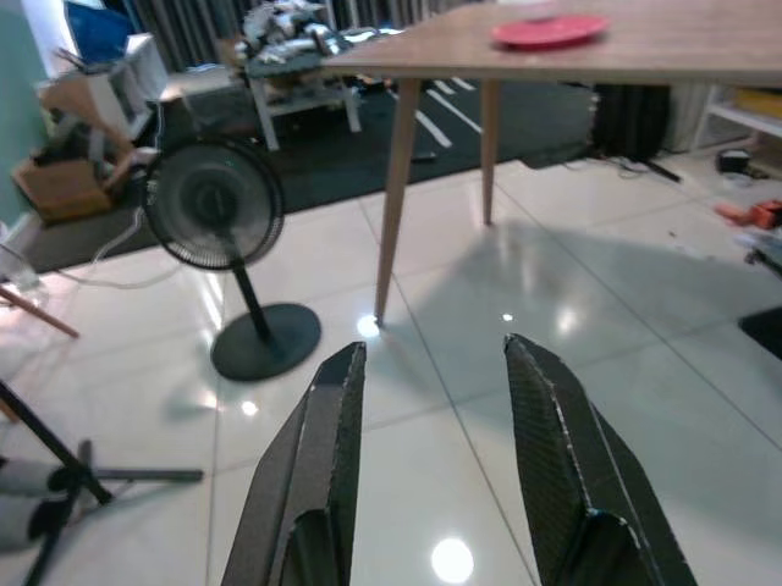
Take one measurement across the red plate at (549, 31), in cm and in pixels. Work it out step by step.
Real span ≈ 18.0 cm
Edges: (494, 38), (607, 25)
Span in pixels = √((607 - 494)² + (38 - 25)²) = 114 px
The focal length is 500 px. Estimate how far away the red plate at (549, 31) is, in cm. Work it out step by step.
Distance = focal length · real span / span in pixels = 500 · 18.0 / 114 = 78.9 cm
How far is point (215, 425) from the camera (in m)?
1.071
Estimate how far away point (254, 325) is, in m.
1.233
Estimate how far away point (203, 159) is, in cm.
102.5
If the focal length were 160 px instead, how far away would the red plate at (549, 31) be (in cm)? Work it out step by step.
Distance = focal length · real span / span in pixels = 160 · 18.0 / 114 = 25.3 cm
